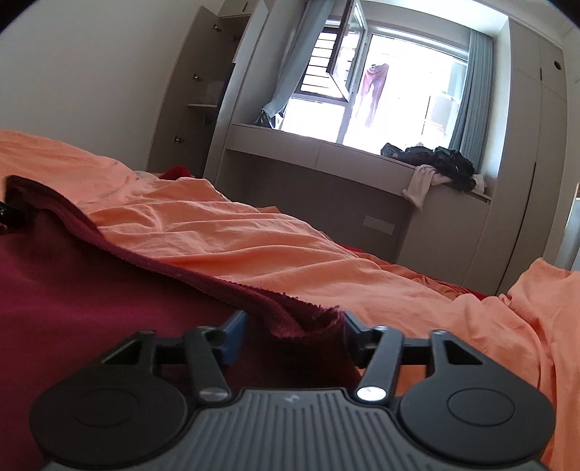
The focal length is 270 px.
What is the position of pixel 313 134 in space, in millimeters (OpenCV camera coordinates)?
(174, -1058, 2244)

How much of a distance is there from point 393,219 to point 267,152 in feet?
3.551

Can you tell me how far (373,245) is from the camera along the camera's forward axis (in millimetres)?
2078

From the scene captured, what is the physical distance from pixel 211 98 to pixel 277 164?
32.73 inches

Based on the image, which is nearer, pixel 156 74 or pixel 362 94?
pixel 156 74

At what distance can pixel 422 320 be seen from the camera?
9.46 inches

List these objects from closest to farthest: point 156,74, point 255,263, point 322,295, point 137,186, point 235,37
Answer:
point 322,295, point 255,263, point 137,186, point 156,74, point 235,37

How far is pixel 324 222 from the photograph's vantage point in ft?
7.132

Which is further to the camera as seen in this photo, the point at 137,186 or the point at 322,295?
the point at 137,186

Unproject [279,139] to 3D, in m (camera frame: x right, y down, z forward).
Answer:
(-0.092, -0.743, 1.666)

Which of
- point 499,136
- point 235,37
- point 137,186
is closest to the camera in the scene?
point 137,186

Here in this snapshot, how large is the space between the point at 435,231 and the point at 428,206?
0.154 meters

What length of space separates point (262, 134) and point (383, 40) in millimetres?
1661

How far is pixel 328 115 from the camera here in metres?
2.172

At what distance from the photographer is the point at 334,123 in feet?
7.131

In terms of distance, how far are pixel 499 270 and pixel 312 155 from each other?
142.5 centimetres

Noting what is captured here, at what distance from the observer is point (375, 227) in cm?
205.9

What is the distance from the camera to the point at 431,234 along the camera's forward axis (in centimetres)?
146.4

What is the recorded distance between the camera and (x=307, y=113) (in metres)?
2.219

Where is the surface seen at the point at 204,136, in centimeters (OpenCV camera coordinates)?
(-81.1, -105.8, 219.8)

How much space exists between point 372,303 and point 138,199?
0.516 metres

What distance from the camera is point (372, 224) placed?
2.063 metres
